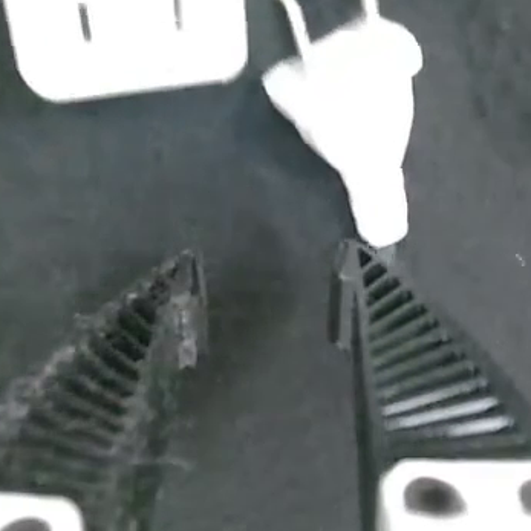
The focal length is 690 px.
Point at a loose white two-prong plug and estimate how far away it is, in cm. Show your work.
Position in the image: (355, 101)
Endpoints: (302, 138), (423, 61)
Span in pixels = √((423 − 302)² + (138 − 61)²) = 143 px
Physical span ≈ 2.7 cm
Distance from the camera = focal length × physical span / span in pixels = 690 × 2.7 / 143 = 13.0 cm
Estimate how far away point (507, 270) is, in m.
0.16
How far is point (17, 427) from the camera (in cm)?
8.6
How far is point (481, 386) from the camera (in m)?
0.10
